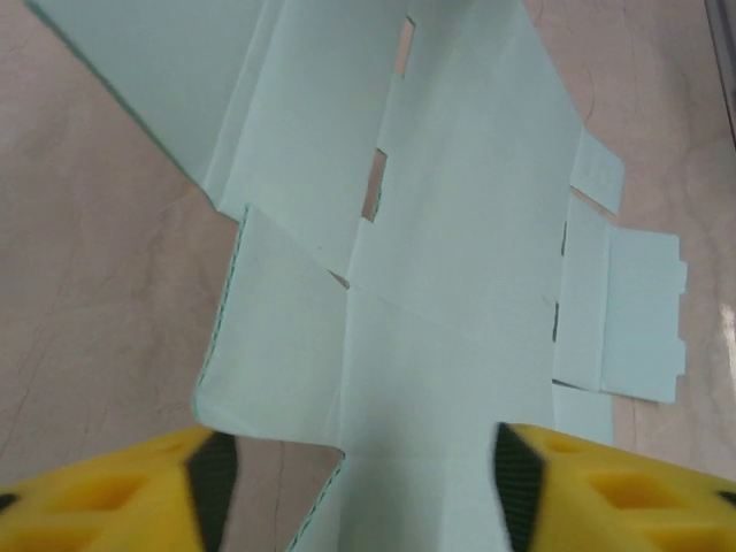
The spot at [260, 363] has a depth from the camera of 3.5 inches.
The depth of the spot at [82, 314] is 8.8 inches.
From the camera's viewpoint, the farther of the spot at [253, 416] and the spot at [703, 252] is the spot at [703, 252].
